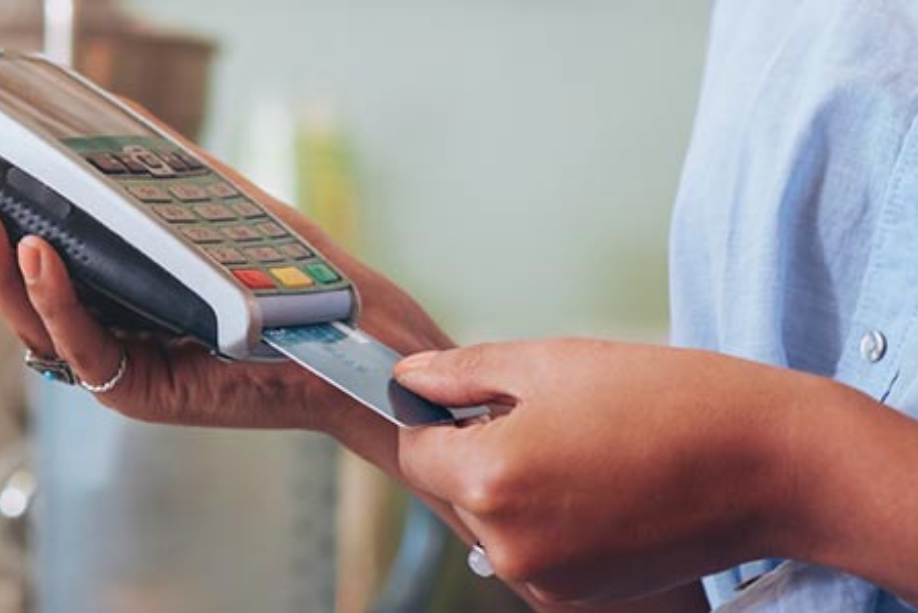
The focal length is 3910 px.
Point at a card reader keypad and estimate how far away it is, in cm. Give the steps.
Location: (210, 214)
Endpoints: (68, 138), (347, 285)
Size in the image = √((347 − 68)² + (285 − 138)²) = 315 px
True size ≈ 8.7 cm
Distance = focal length × true size / size in the image = 3910 × 8.7 / 315 = 108.0 cm
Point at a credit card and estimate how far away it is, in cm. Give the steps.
Location: (359, 372)
Endpoints: (265, 329), (480, 415)
Size in the image = √((480 − 265)² + (415 − 329)²) = 232 px
True size ≈ 6.1 cm
Distance = focal length × true size / size in the image = 3910 × 6.1 / 232 = 102.8 cm
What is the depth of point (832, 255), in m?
1.186
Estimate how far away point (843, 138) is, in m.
1.169
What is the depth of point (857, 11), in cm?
118.2
